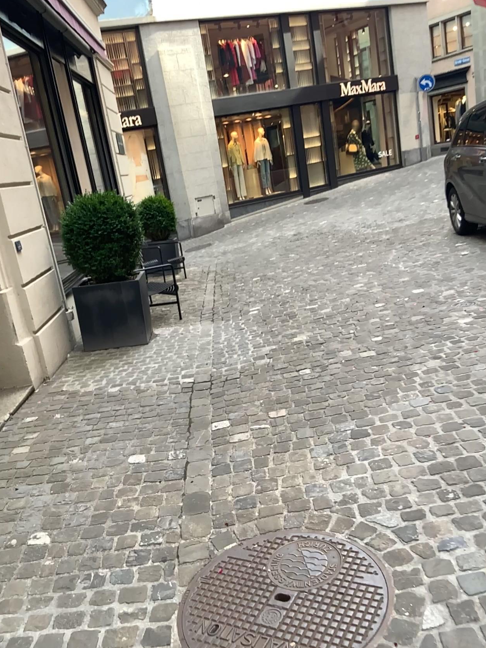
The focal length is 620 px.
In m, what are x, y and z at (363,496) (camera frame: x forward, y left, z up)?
(2.50, -0.48, -0.69)

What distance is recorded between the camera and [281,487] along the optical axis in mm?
2695

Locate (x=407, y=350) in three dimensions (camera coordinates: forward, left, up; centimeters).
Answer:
(397, -104, -17)

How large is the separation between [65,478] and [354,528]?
1.50 m

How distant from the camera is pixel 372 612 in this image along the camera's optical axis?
1.90m

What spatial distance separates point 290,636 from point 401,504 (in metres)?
0.73

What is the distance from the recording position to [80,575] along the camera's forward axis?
2309 millimetres

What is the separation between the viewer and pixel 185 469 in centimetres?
302

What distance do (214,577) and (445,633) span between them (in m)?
0.81

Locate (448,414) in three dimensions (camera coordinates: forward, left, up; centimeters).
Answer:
(299, -98, -43)

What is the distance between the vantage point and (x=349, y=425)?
10.2ft

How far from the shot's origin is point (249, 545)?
235 cm

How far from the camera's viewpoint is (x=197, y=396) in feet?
13.0

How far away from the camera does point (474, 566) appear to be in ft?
6.55

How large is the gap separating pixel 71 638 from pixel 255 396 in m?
1.96

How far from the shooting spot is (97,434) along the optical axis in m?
3.57
